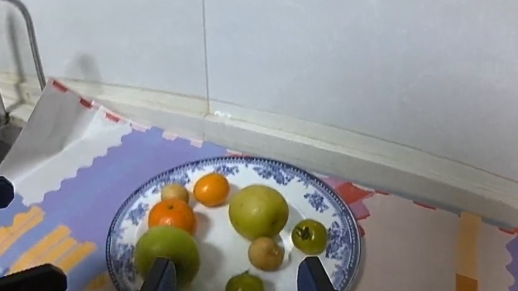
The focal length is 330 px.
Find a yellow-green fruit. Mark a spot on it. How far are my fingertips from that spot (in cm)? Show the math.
Where the fingertips would meet: at (239, 266), depth: about 12.9 cm
Yellow-green fruit: at (174, 243), depth: about 21.7 cm
Ahead = object depth - fingertip depth = 21.7 - 12.9 = 8.8 cm
Right of the fingertips: about -4.4 cm
Down from the fingertips: about 0.9 cm
Distance = sqrt(ahead^2 + right^2 + down^2) = sqrt(8.8^2 + (-4.4)^2 + 0.9^2) = 9.9 cm
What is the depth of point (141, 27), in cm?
37.1
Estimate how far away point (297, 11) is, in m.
0.276
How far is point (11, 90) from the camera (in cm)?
61.0
